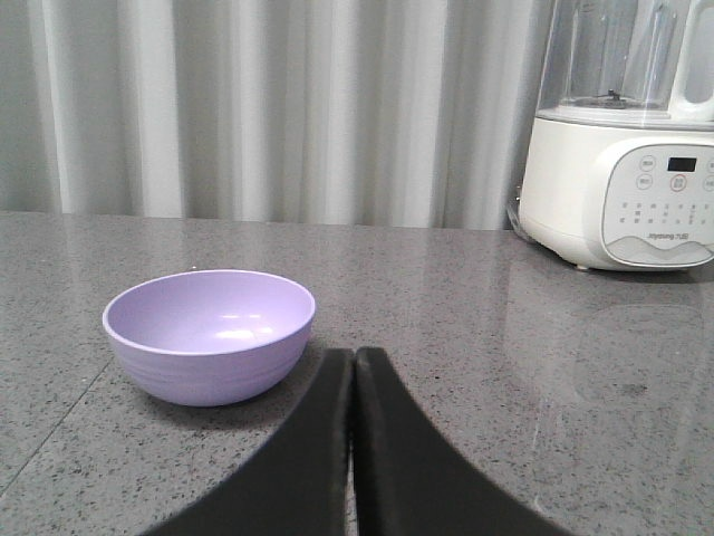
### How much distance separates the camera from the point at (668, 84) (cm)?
Roughly 63.2 cm

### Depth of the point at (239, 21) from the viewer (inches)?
Roughly 28.7 in

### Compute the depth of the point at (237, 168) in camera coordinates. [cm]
Roughly 80.5 cm

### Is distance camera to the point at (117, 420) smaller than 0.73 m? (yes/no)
Yes

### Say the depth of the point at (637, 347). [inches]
Roughly 18.5 in

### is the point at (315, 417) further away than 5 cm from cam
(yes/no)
Yes

